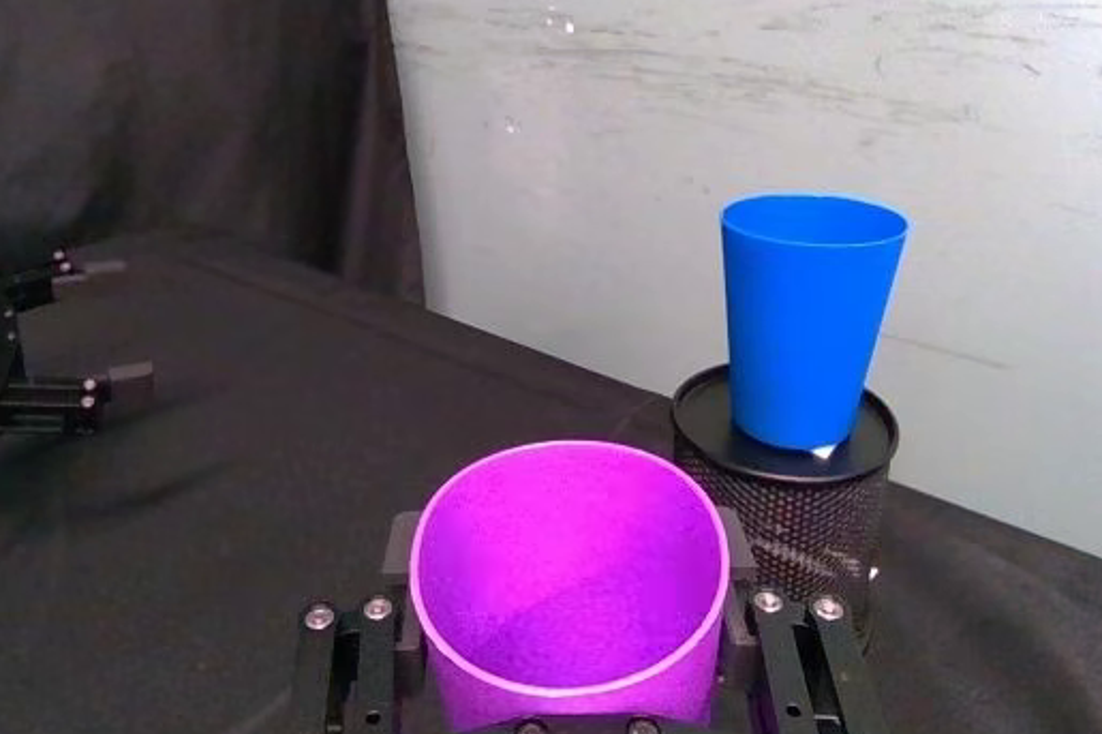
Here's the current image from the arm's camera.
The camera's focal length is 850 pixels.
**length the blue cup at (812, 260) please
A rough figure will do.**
Roughly 10 centimeters.

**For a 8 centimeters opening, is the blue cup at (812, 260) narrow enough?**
Yes.

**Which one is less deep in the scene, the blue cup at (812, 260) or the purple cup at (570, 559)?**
The nearer one is the purple cup.

